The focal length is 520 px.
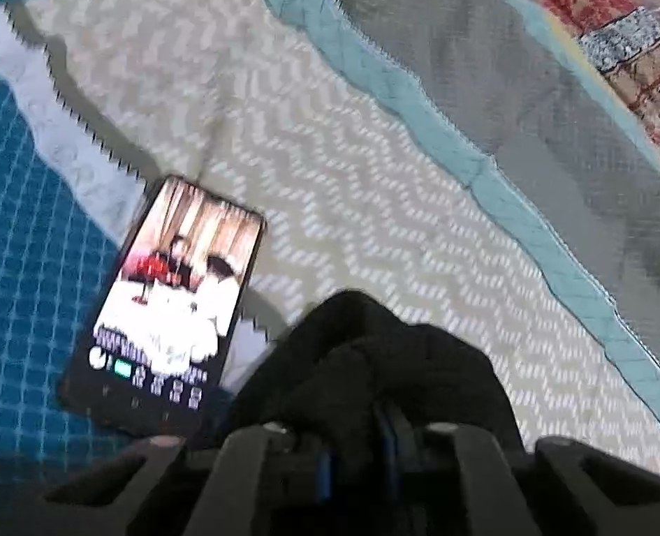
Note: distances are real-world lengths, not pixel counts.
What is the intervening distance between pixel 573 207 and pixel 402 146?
266 millimetres

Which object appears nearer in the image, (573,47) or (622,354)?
(622,354)

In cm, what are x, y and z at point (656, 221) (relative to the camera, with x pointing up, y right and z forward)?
(6.7, 44.7, 61.9)

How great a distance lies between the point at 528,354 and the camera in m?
0.422

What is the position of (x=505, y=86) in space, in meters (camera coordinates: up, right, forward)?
(0.235, 0.223, 0.621)

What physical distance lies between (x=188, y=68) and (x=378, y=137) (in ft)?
0.600

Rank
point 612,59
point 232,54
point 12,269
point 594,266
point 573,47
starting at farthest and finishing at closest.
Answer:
1. point 612,59
2. point 573,47
3. point 594,266
4. point 232,54
5. point 12,269

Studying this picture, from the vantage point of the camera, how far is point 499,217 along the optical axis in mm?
508

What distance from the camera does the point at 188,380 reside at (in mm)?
256

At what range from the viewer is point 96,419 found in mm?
223

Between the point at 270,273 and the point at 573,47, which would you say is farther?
the point at 573,47

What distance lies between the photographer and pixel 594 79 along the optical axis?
65.5 centimetres

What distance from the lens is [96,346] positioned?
0.239 m

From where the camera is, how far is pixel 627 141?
626 millimetres

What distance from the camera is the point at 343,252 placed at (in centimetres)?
36.6

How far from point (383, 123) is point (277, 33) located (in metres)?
0.142

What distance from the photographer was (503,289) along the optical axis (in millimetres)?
444

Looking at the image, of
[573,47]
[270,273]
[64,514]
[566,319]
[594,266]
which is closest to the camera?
[64,514]

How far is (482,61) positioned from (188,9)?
1.237 feet

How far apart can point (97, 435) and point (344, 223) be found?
23.0cm

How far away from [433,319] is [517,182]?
276 mm

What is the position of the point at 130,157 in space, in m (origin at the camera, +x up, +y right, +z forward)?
(0.072, -0.129, 0.317)

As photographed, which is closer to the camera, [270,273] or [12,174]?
[12,174]
